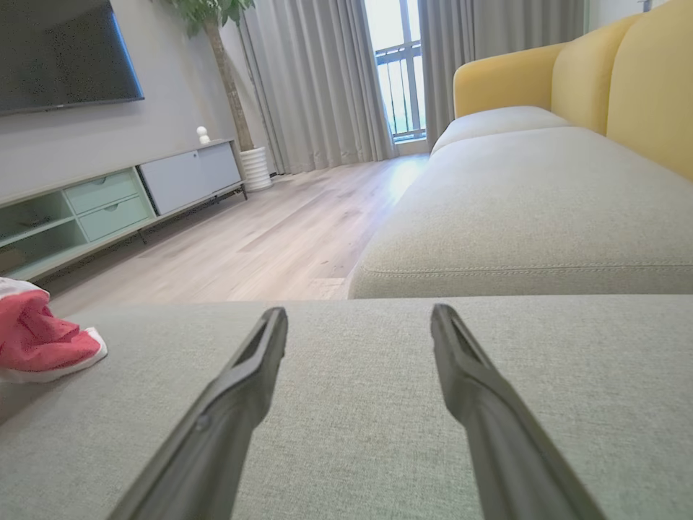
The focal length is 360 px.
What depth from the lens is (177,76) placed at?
2.938m

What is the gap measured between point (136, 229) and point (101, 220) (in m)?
0.201

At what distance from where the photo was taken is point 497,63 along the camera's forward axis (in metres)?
2.305

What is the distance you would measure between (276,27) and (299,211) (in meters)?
2.225

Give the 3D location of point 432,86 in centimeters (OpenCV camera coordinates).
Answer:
(76.2, -153.8, 325.9)

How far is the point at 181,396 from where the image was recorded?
26.4 cm

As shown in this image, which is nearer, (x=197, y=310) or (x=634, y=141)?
(x=197, y=310)

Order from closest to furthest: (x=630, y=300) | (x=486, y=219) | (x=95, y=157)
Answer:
(x=630, y=300) < (x=486, y=219) < (x=95, y=157)

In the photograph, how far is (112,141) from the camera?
7.912 ft

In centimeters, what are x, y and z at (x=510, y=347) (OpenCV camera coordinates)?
(11.6, 6.2, 24.4)

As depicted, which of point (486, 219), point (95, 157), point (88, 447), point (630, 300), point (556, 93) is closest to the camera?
point (88, 447)

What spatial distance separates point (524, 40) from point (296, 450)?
3.582 m

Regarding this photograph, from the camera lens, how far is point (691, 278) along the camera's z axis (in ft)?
1.237

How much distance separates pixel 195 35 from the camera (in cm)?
307.0

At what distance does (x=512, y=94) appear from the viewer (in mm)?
2314

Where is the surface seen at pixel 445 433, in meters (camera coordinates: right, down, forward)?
(0.054, 0.095, 0.186)

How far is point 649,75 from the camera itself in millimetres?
867

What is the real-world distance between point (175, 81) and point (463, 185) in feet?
9.737

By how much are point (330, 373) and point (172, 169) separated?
250.0 centimetres

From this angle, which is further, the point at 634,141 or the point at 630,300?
the point at 634,141

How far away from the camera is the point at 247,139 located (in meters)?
3.375

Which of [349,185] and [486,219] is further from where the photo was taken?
[349,185]

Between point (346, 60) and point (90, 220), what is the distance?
8.516 ft
